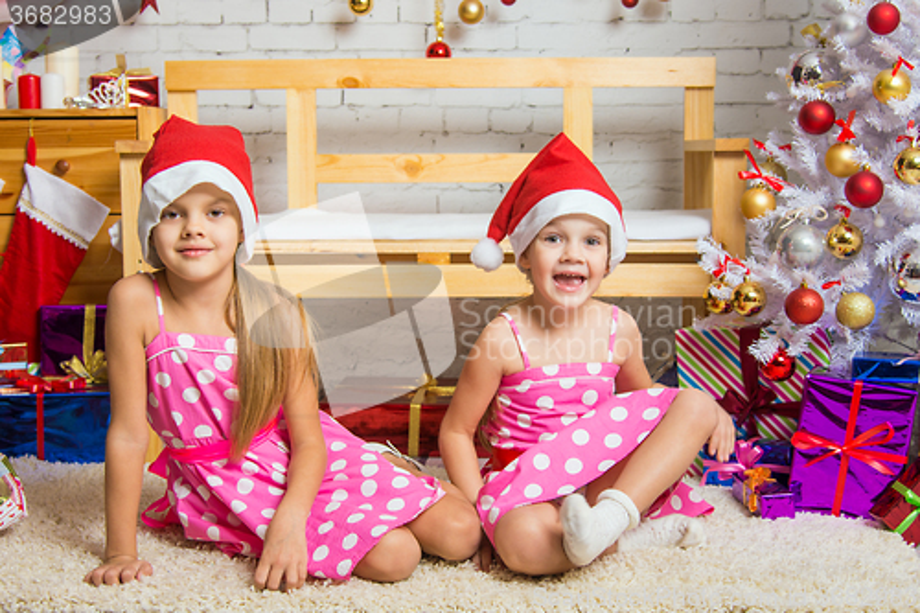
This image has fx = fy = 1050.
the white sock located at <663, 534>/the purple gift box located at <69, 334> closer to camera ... The white sock.
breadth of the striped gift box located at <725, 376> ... 0.33 m.
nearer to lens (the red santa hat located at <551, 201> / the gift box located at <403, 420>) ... The red santa hat.
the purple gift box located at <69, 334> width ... 0.20 m.
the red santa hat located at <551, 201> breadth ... 0.28 m.
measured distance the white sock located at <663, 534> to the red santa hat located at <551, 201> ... 0.63 m.
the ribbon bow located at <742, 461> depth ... 2.10 m.
